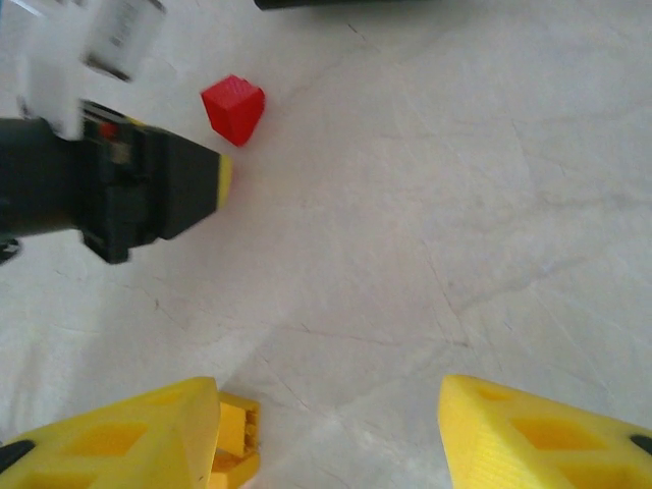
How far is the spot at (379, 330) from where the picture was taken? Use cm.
23.2 cm
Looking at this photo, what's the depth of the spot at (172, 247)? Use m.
0.322 m
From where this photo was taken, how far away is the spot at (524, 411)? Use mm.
71 mm
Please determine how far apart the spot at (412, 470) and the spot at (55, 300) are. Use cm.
37.8 cm
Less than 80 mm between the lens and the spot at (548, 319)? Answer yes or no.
no
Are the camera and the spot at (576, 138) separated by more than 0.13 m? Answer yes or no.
yes
